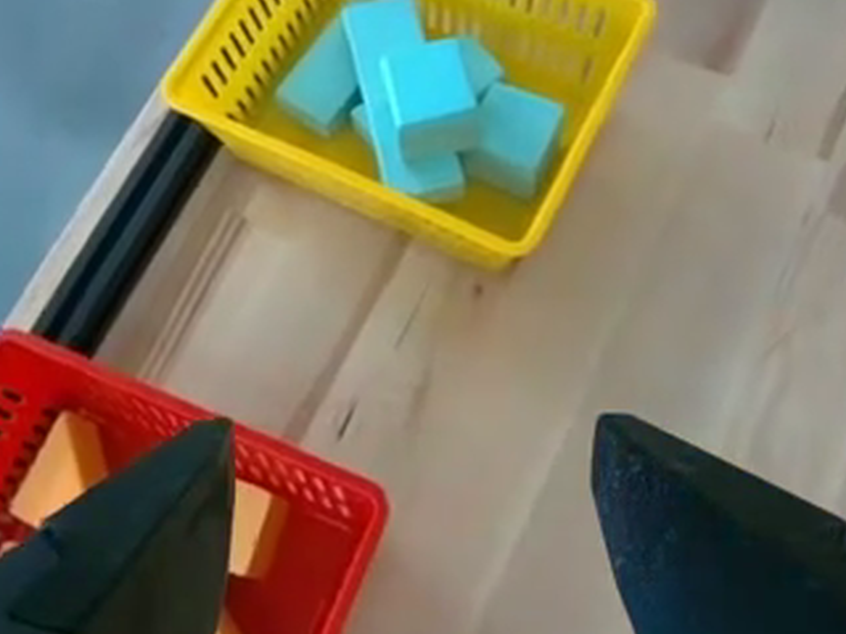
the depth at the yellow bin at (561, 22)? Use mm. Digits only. 327
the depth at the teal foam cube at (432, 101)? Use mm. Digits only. 299
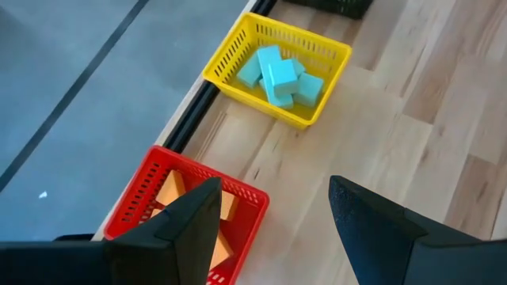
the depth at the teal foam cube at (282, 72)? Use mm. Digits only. 302
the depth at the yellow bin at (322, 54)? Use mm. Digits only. 328
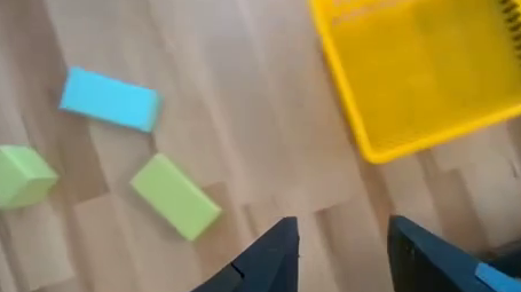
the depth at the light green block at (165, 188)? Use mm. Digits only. 260
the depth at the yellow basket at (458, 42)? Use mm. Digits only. 277
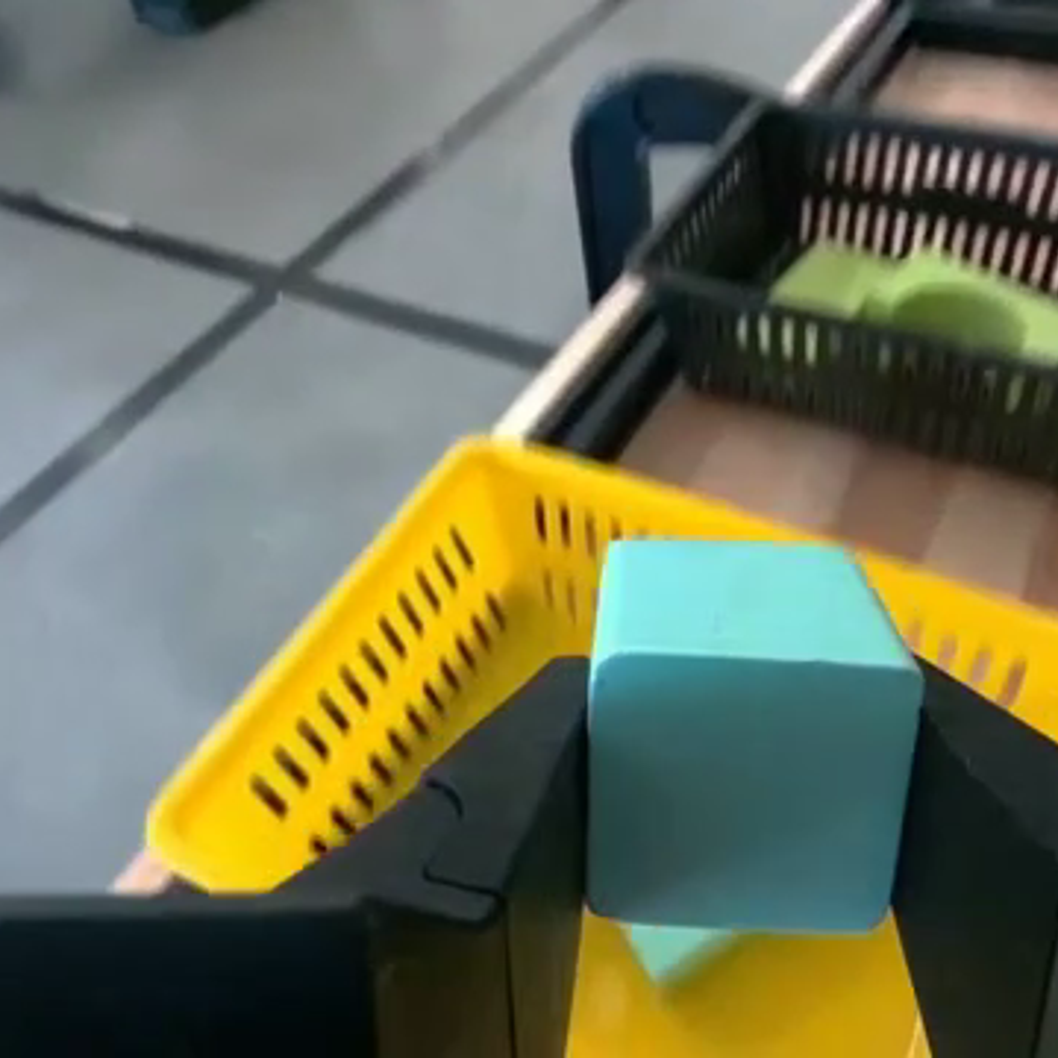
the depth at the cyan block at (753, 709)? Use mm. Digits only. 84
